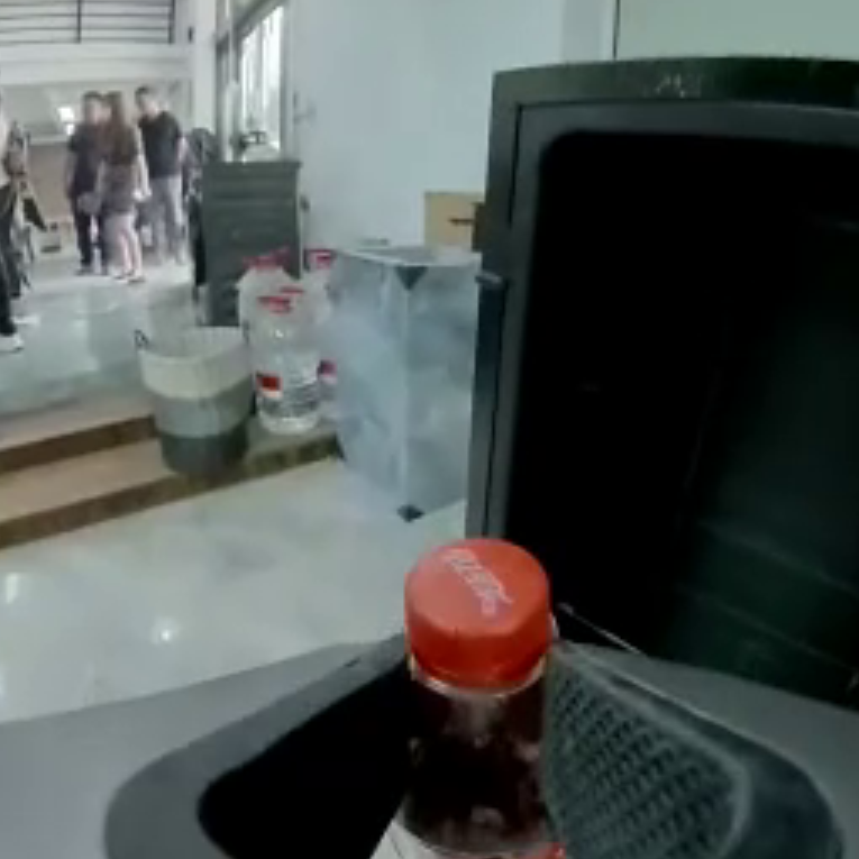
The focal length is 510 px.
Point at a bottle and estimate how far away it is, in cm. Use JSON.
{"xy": [288, 355], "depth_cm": 177.0}
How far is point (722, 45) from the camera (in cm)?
118.6
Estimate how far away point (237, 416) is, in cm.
160.8
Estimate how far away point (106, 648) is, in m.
0.960
